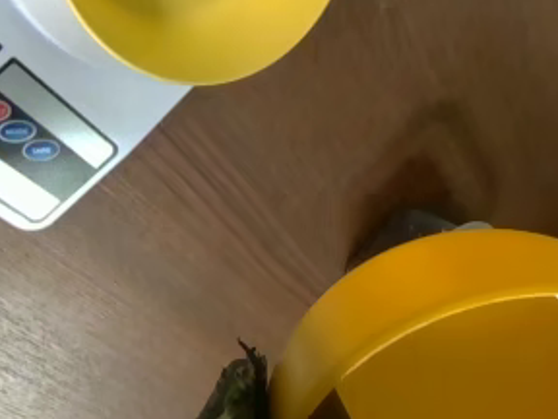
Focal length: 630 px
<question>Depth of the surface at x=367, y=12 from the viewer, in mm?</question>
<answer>382</answer>
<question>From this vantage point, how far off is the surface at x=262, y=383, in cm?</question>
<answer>9</answer>
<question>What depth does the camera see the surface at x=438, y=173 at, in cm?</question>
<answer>50</answer>
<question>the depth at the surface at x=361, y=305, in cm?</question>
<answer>9</answer>
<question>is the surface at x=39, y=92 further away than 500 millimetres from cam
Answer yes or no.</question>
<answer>no</answer>
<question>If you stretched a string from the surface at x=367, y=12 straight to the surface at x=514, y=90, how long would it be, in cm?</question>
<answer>18</answer>
